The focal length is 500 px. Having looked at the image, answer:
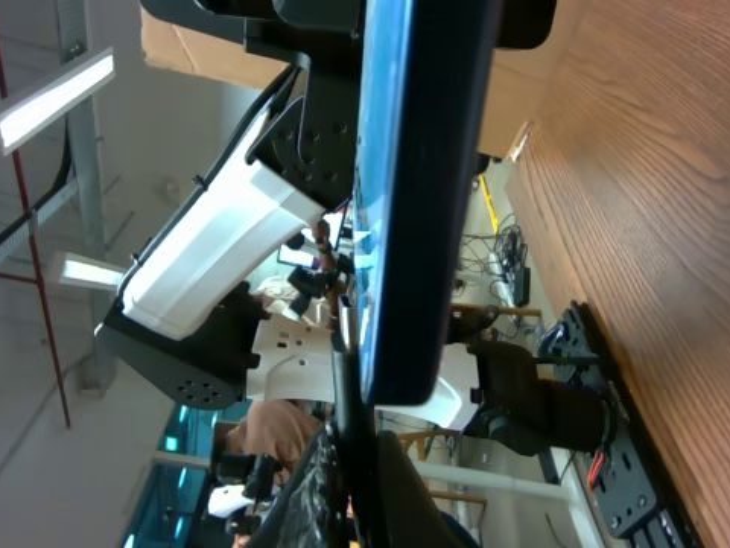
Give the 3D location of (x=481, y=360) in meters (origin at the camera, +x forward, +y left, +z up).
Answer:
(0.445, -0.105, -0.078)

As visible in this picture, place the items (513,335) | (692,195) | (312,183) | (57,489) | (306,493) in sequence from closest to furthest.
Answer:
(306,493) < (312,183) < (692,195) < (513,335) < (57,489)

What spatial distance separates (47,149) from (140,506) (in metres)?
2.851

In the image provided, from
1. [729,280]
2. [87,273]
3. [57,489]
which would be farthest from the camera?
[57,489]

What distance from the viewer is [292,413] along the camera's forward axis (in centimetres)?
254.1

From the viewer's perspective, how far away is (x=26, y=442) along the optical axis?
12.567 feet

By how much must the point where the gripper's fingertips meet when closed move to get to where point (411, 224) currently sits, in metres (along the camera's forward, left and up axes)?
(-0.048, -0.004, 0.039)

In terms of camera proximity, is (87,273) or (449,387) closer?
(449,387)

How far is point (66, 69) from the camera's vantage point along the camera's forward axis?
241.0 cm

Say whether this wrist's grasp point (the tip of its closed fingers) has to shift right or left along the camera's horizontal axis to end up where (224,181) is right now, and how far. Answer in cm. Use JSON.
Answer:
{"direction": "left", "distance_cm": 8.3}

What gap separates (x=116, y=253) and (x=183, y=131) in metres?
1.210

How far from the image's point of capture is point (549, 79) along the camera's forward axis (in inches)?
32.36

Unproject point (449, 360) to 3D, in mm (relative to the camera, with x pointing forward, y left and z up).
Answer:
(435, -75, -76)

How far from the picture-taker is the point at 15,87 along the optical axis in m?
2.939

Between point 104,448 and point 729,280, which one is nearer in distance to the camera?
point 729,280

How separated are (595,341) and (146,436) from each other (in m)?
4.490

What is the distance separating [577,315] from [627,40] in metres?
0.368

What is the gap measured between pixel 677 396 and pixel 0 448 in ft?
14.609

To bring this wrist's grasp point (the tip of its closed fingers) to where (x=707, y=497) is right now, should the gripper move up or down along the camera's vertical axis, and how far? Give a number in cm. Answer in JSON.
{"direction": "down", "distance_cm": 13.5}

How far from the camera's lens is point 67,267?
114.91 inches

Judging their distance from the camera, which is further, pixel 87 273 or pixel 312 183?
pixel 87 273

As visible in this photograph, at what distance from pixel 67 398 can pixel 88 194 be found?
190.3 cm

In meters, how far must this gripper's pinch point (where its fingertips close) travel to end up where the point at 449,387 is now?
0.339

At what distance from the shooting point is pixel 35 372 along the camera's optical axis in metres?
3.844

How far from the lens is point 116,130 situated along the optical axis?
11.571 ft

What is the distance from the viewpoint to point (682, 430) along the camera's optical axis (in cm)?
40.9

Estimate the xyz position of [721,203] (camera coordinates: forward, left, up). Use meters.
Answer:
(0.419, -0.309, 0.061)
